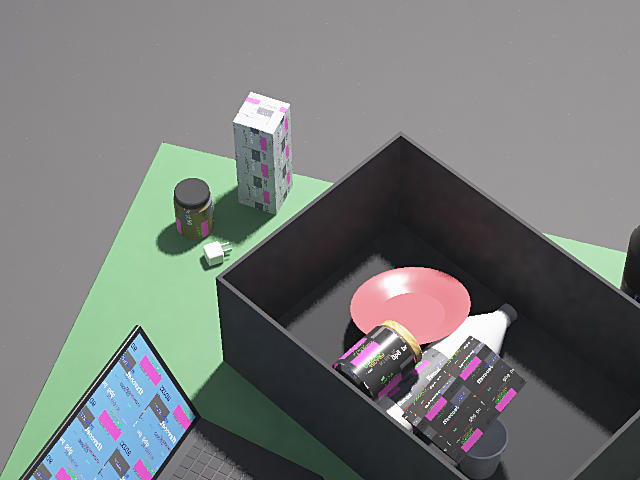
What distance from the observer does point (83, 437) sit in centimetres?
265.0

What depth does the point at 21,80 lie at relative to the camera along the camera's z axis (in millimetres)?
4110

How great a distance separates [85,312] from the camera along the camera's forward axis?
9.763ft

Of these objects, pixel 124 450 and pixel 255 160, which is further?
pixel 255 160

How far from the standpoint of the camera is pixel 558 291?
111.69 inches

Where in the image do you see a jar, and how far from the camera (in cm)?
[193, 209], 299.6 cm

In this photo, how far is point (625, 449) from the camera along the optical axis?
2.633m

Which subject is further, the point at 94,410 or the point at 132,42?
the point at 132,42

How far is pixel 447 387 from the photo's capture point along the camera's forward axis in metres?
2.648

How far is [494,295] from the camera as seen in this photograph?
2.984 metres

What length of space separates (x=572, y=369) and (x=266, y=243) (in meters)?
0.526

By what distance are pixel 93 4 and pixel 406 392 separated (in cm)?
179.2

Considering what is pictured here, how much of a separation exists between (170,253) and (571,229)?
3.617 ft

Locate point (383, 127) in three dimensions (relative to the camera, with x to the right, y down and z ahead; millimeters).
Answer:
(138, -244, 4014)

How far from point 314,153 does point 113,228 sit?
0.463 meters

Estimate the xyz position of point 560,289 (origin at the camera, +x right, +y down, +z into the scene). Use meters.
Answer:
(0.367, 0.076, 2.829)

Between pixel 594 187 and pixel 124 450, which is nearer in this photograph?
pixel 124 450

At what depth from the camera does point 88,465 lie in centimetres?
266.1
